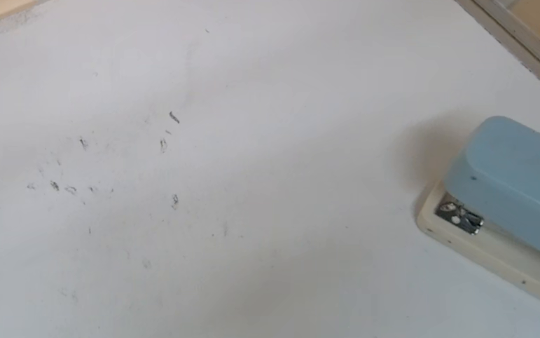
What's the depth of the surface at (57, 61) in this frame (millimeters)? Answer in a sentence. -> In this image, the depth of the surface at (57, 61) is roughly 390 mm.
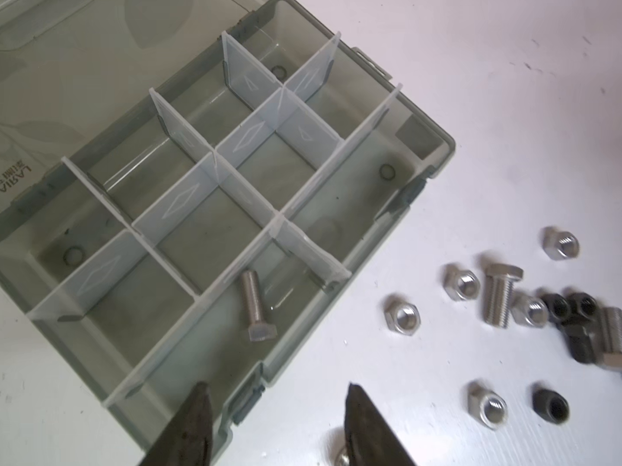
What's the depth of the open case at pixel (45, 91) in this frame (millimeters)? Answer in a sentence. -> In this image, the depth of the open case at pixel (45, 91) is roughly 229 mm.
